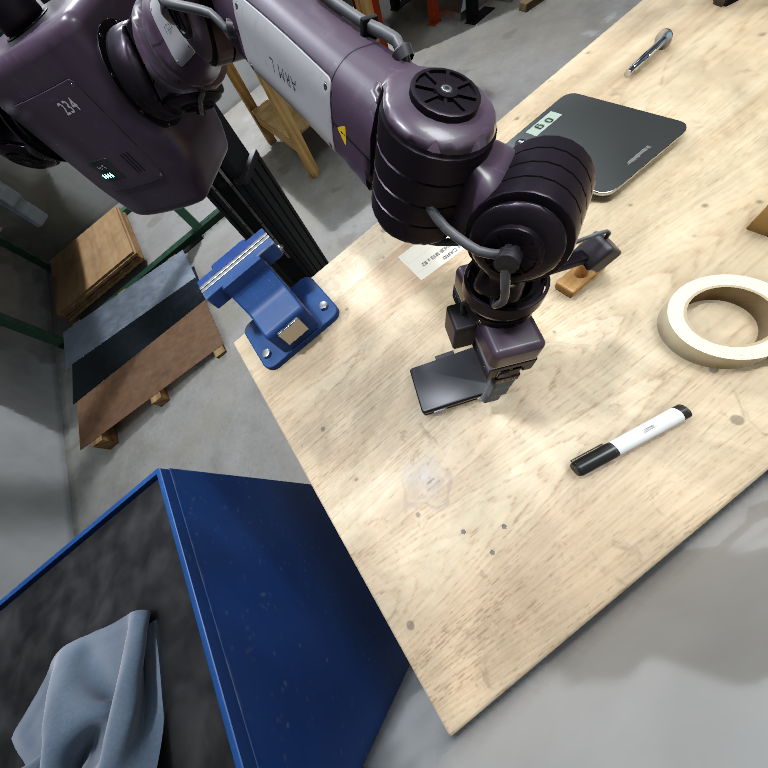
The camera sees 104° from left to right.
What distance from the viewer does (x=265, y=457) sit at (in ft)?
5.035

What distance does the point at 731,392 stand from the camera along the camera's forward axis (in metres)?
0.335

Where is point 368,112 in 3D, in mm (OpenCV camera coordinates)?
(-9, -163, 180)

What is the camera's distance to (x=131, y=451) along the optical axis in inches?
72.16

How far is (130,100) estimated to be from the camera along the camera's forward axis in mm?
476

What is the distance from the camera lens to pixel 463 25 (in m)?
2.432

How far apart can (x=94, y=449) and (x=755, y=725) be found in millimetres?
2734

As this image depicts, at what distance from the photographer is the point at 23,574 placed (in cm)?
145.4

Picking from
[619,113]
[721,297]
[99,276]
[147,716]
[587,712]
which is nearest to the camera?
[587,712]

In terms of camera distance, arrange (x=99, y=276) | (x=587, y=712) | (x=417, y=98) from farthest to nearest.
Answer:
(x=99, y=276), (x=587, y=712), (x=417, y=98)

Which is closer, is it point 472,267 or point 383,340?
point 472,267

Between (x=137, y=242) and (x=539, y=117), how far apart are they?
332.4 cm

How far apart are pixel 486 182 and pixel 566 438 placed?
31.1 centimetres

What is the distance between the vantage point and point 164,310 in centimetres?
218.0

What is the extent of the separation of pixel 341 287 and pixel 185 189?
15.82 inches

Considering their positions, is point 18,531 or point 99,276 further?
point 99,276

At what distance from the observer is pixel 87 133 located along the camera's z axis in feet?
1.736

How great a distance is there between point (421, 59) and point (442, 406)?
3357mm

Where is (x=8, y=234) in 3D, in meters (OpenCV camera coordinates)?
(-3.640, -1.449, 2.910)

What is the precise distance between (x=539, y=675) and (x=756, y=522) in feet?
0.778

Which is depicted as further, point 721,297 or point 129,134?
point 129,134

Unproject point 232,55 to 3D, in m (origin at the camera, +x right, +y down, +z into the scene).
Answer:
(-0.144, -0.313, 0.286)

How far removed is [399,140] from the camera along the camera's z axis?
0.164 m
